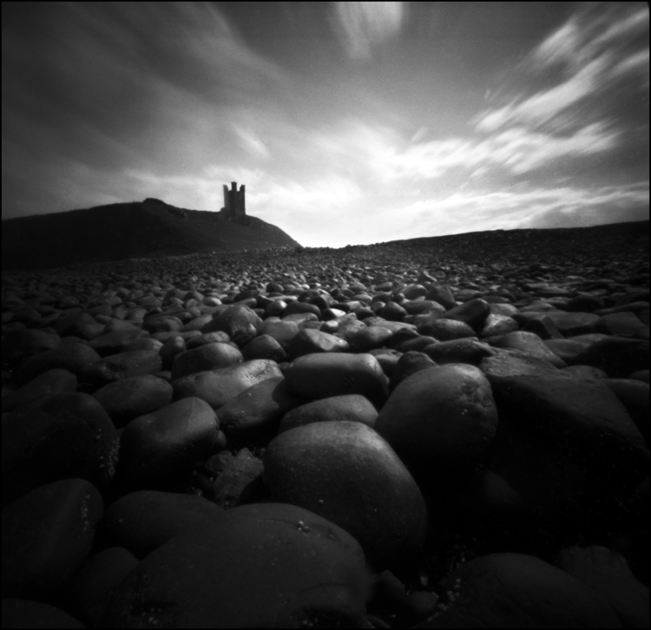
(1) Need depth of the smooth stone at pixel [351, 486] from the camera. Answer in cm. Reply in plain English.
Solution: From where the picture was taken, the smooth stone at pixel [351, 486] is about 75.1 centimeters away.
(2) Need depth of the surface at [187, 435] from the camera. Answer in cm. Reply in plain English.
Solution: From where the picture was taken, the surface at [187, 435] is about 95.0 centimeters away.
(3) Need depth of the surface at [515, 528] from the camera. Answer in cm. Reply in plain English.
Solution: From where the picture was taken, the surface at [515, 528] is about 76.6 centimeters away.
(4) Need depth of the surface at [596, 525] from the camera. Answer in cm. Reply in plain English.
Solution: From where the picture was taken, the surface at [596, 525] is about 73.7 centimeters away.
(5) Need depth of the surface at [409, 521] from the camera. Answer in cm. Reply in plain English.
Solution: From where the picture was taken, the surface at [409, 521] is about 72.8 centimeters away.
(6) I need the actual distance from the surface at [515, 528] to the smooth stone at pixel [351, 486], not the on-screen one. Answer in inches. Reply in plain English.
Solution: The segment joining the surface at [515, 528] and the smooth stone at pixel [351, 486] has a length of 14.3 inches.
